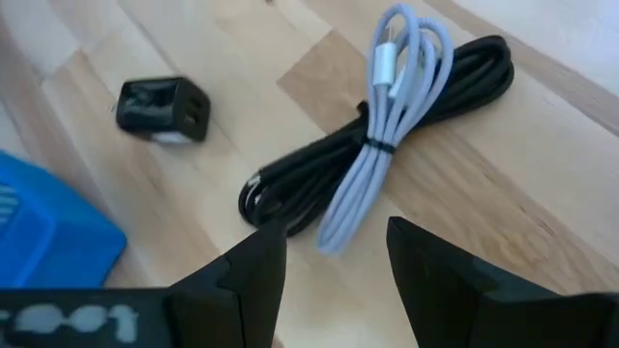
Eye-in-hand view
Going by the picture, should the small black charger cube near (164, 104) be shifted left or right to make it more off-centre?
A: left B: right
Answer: A
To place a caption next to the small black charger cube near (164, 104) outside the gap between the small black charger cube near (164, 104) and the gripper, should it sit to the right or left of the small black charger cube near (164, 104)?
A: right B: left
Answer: B
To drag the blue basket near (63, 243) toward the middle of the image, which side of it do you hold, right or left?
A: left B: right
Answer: B
